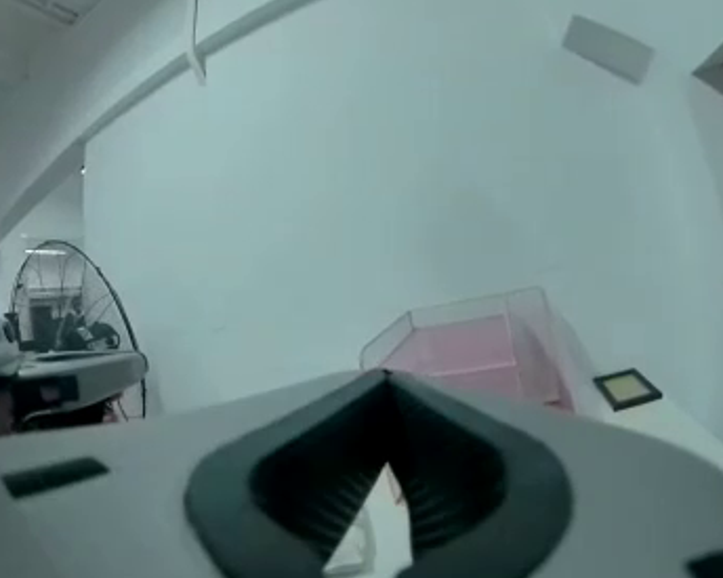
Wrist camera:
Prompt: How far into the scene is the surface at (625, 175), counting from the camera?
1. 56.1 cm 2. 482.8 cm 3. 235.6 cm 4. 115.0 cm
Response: 1

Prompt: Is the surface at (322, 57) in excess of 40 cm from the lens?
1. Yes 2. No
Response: 1

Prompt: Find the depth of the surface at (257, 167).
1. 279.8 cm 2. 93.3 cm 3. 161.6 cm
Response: 2

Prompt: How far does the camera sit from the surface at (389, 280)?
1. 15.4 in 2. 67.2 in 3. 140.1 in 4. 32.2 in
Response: 4

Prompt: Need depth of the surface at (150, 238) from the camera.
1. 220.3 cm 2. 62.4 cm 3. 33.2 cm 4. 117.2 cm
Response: 4

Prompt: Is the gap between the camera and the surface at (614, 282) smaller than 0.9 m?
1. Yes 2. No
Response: 1

